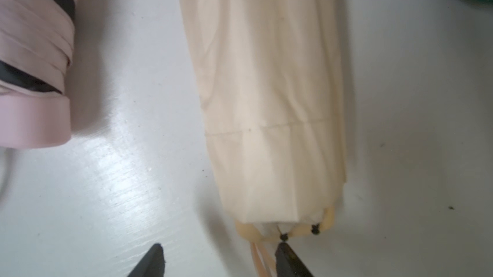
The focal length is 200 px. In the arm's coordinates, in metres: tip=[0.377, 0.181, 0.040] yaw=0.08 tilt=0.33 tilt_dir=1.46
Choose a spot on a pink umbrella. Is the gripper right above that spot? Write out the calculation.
Pink umbrella: pixel (3, 49)
Going straight down, the gripper lands at: (216, 220)
Gap right in the image ≈ -0.088 m
Gap up in the image ≈ 0.087 m
Image right, in the arm's axes = (cos(yaw), sin(yaw)) = (cos(0.08), sin(0.08)) = (0.997, 0.080)
Image up, in the arm's axes = (-sin(yaw), cos(yaw)) = (-0.080, 0.997)
Move = gap right * image right + gap up * image up = -0.088 * (0.997, 0.080) + 0.087 * (-0.080, 0.997) = (-0.095, 0.080) m
Goal = tip + move = (0.377, 0.181) + (-0.095, 0.080) = (0.282, 0.261) m
Distance to move = sqrt((-0.095)^2 + 0.080^2) = 0.124 m
Lined up (within 0.02 m)? 0.124 >= 0.02, so no
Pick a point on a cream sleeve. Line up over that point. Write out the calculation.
Cream sleeve: pixel (267, 94)
Going straight down, the gripper lands at: (216, 220)
Gap right in the image ≈ 0.018 m
Gap up in the image ≈ 0.070 m
Image right, in the arm's axes = (cos(yaw), sin(yaw)) = (cos(0.08), sin(0.08)) = (0.997, 0.080)
Image up, in the arm's axes = (-sin(yaw), cos(yaw)) = (-0.080, 0.997)
Move = gap right * image right + gap up * image up = 0.018 * (0.997, 0.080) + 0.070 * (-0.080, 0.997) = (0.012, 0.071) m
Goal = tip + move = (0.377, 0.181) + (0.012, 0.071) = (0.389, 0.252) m
Distance to move = sqrt(0.012^2 + 0.071^2) = 0.072 m
Lined up before moving (within 0.02 m)? 0.072 >= 0.02, so no
